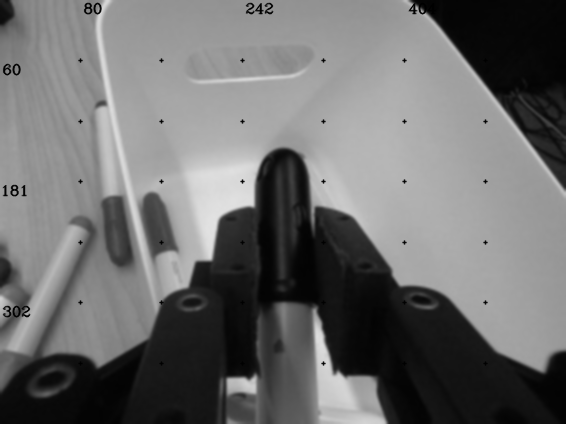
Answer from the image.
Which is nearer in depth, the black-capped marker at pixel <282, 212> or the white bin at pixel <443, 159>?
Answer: the black-capped marker
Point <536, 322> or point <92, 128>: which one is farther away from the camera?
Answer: point <92, 128>
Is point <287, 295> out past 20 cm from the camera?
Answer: no
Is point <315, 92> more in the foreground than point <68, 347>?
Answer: no
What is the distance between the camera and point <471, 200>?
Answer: 22 cm
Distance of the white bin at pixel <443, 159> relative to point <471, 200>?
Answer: 3 cm
